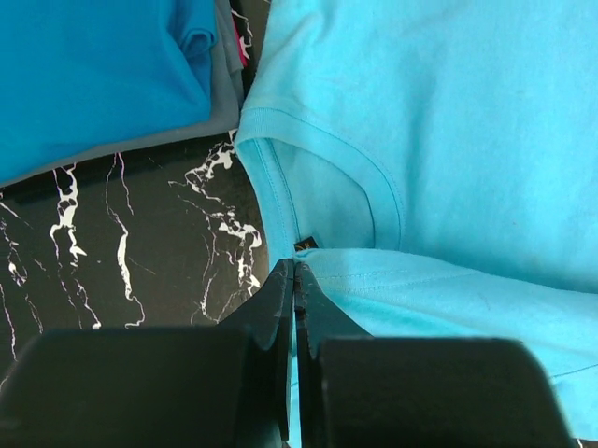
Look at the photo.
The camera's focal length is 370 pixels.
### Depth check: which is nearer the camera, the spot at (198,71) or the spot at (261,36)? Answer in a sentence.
The spot at (198,71) is closer to the camera.

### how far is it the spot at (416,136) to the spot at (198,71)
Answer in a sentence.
That's roughly 0.133 metres.

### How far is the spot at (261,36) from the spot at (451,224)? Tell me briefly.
~0.171 metres

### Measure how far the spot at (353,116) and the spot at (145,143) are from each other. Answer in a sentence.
They're about 0.129 metres apart.

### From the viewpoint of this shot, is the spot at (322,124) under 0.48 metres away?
Yes.

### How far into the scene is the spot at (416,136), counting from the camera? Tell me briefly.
Approximately 0.225 metres.

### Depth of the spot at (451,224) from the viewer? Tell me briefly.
Maybe 0.225 metres.

